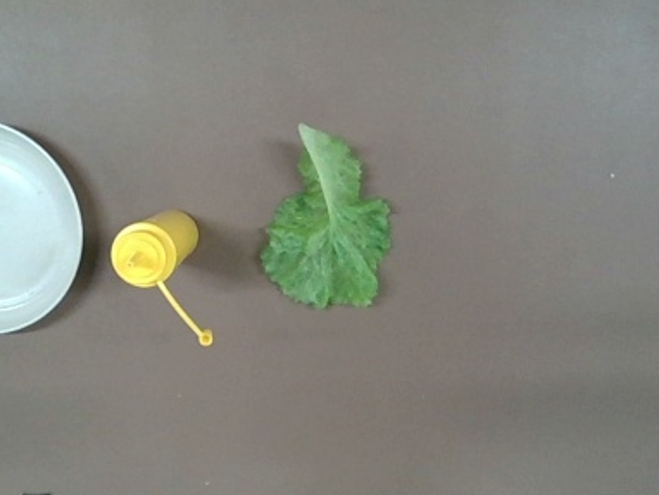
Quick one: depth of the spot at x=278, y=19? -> Approx. 23.4 in.
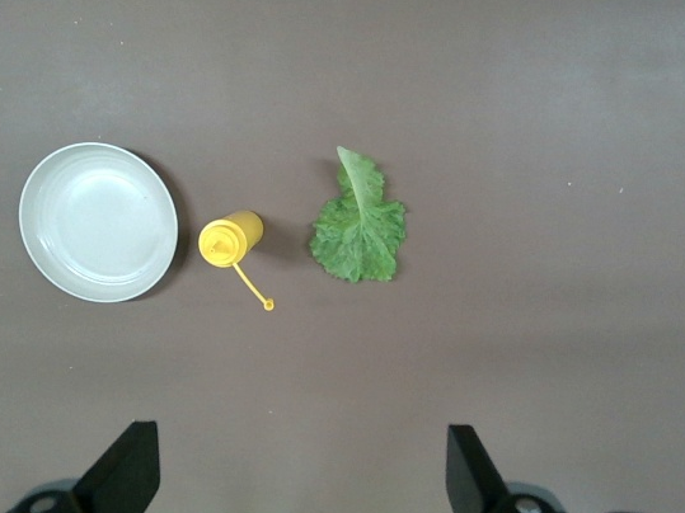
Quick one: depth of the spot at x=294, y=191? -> Approx. 24.2 in.
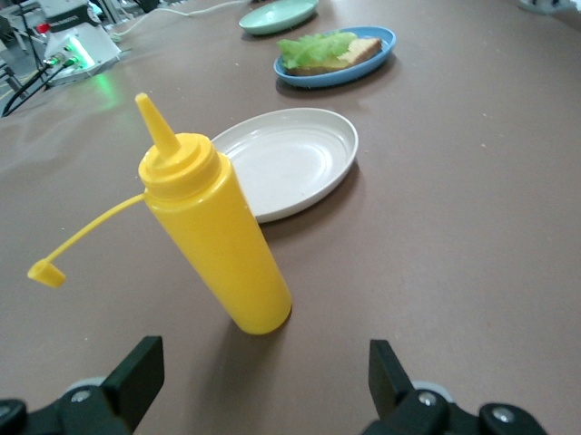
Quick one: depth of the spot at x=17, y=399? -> Approx. 10.7 in.
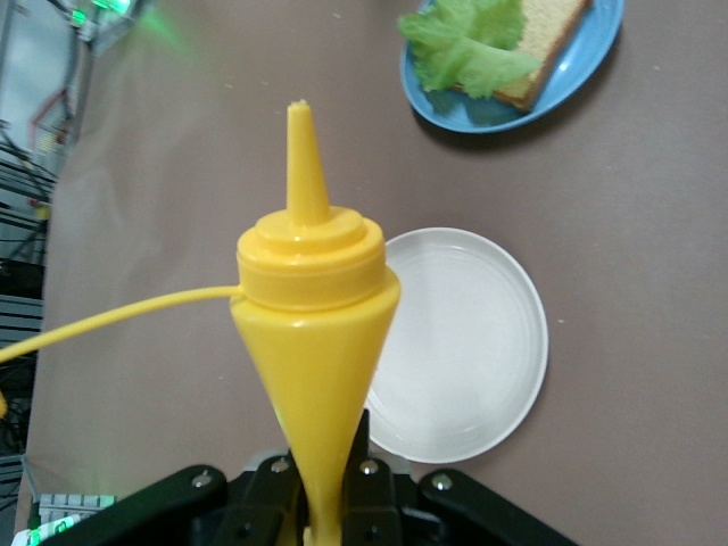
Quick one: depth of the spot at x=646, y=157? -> Approx. 13.4 in.
